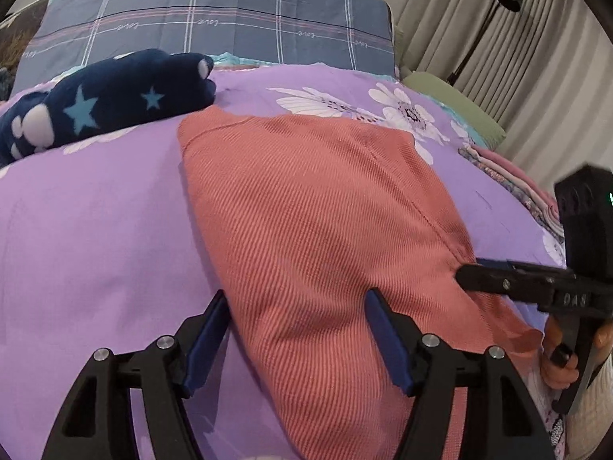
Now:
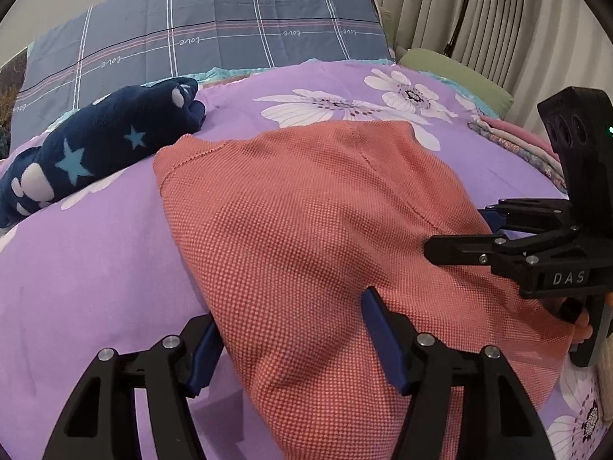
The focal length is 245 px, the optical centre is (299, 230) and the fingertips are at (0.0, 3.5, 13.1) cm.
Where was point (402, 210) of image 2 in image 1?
[401, 204]
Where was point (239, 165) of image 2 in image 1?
[261, 140]
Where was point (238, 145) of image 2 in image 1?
[261, 122]
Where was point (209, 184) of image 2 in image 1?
[233, 152]
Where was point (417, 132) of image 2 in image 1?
[416, 144]
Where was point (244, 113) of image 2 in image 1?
[260, 98]
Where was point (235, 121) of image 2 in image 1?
[250, 103]
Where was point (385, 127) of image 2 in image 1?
[391, 133]
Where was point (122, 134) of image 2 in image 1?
[140, 93]
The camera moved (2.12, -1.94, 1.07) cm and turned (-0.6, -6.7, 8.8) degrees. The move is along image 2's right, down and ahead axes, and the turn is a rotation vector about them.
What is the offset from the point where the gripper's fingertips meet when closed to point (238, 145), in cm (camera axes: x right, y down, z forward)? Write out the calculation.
In image 1: (261, 122)
Lens distortion: small
Corrected for the turn = (261, 122) rotated by (0.6, 6.7, -8.8) degrees = (274, 125)
Shift in x = 274 − 238 = 36 px
Pixels from centre = 274 − 299 = -25 px
Depth = (focal length × move right − pixels from centre × move ahead) / shift = (245 × 2.12 − (-25) × 1.07) / 36 = (519.4 − (-26.75)) / 36 = 546.15 / 36 = 15.2 cm
Right of the camera ≈ -4.0 cm
Down from the camera ≈ -5.6 cm
Offset = (right, down, depth) − fingertips = (-4.0, -5.6, 15.2) − (0.0, 3.5, 13.1) = (-4.0, -9.1, 2.1) cm
Would the fingertips close on that exact spot? no
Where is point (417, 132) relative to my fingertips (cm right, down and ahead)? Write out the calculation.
In image 1: (416, 144)
Lens distortion: too large to triangulate
Depth ≈ 23.4 cm
Right of the camera ≈ 13.1 cm
Down from the camera ≈ -10.9 cm
Offset = (right, down, depth) − fingertips = (13.1, -10.9, 23.4) − (0.0, 3.5, 13.1) = (13.1, -14.4, 10.3) cm
Would the fingertips close on that exact spot? no
